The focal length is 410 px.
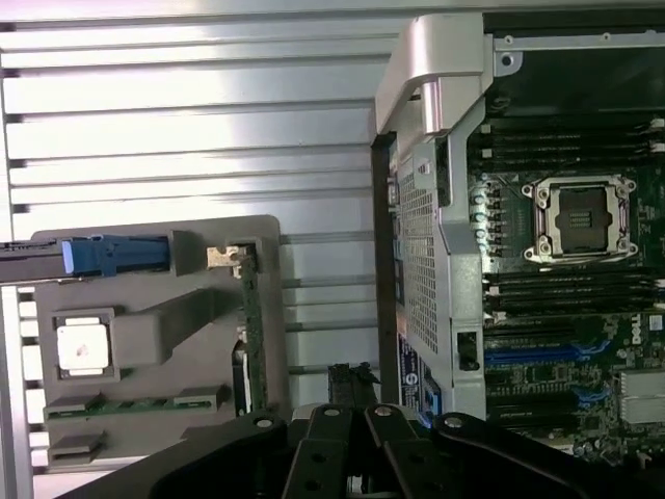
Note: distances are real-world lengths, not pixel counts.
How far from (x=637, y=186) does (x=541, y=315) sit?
144 mm

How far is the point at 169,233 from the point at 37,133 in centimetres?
17.0

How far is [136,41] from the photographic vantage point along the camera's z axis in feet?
1.19

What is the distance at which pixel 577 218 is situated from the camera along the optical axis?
352 millimetres

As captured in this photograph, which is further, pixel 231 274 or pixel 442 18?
pixel 231 274

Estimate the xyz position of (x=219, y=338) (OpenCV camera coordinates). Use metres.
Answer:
(-0.100, 0.075, 0.365)

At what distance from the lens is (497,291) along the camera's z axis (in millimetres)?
337

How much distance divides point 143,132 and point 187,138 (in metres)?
0.04

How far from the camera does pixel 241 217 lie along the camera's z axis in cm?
36.4

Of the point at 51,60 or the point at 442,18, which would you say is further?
the point at 51,60

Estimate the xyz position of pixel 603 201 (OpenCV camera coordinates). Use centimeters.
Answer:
(23.6, -4.6, 35.2)

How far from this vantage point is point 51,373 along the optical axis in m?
0.36

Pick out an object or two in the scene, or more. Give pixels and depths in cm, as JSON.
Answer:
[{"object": "gpu", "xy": [251, 333], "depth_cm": 29.5}]

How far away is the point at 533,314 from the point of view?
0.35 meters

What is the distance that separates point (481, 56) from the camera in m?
0.20

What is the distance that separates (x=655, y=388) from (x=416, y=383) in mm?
210

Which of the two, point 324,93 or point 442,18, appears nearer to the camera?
point 442,18

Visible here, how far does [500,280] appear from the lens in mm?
352
